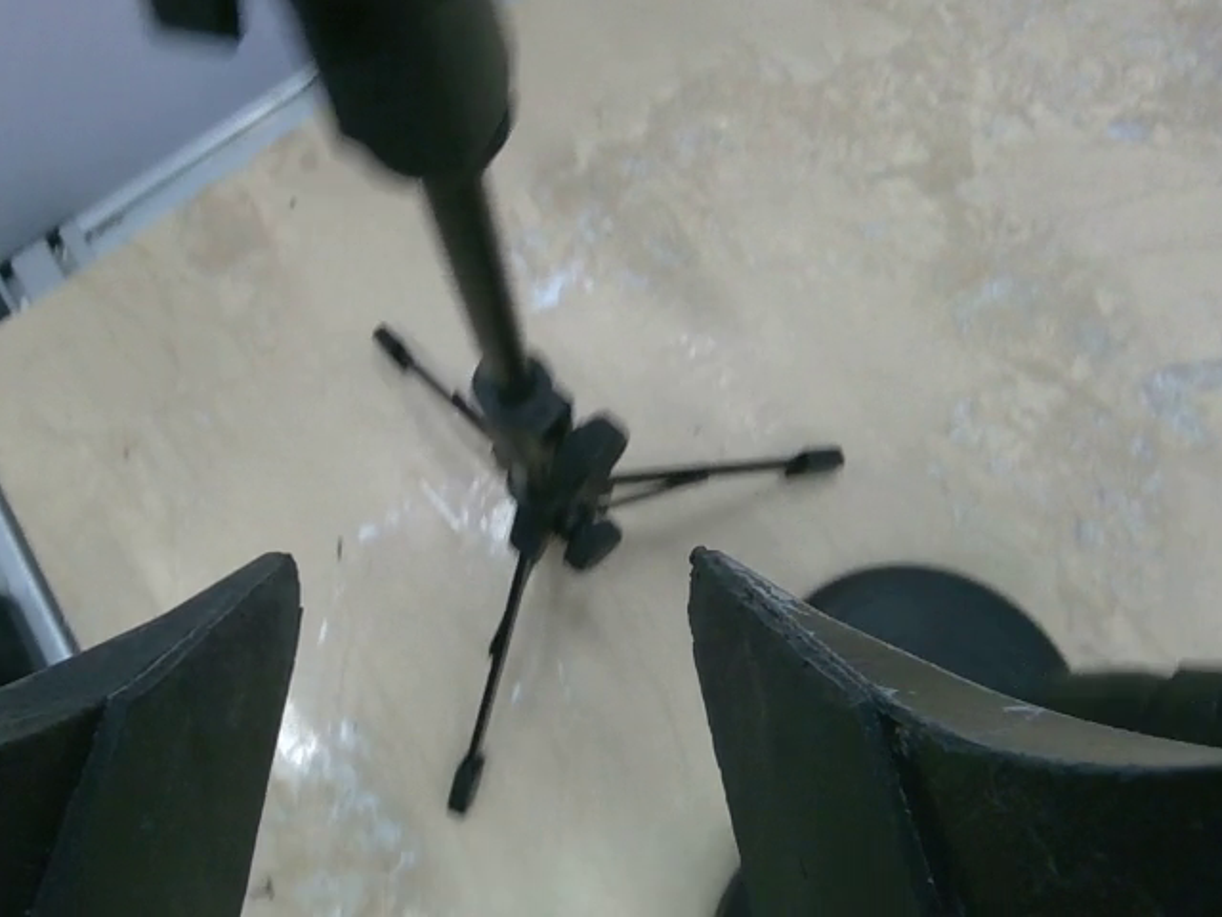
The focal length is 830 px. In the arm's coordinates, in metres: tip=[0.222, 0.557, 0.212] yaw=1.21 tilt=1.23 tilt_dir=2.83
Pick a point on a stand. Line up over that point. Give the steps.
Stand: at (556, 453)
Spot straight below the gripper: (555, 734)
Gap right in the picture ≈ 0.012 m
Gap up in the picture ≈ 0.048 m
Picture right, in the arm's axes = (cos(yaw), sin(yaw)) = (cos(1.21), sin(1.21)) = (0.353, 0.936)
Picture up, in the arm's axes = (-sin(yaw), cos(yaw)) = (-0.936, 0.353)
Move = gap right × picture right + gap up × picture up = 0.012 × (0.353, 0.936) + 0.048 × (-0.936, 0.353) = (-0.041, 0.028) m
New position = tip + move = (0.222, 0.557) + (-0.041, 0.028) = (0.181, 0.585) m
Distance to move = √((-0.041)² + 0.028²) = 0.050 m
Already lined up (within 0.02 m)? 0.050 ≥ 0.02, so no
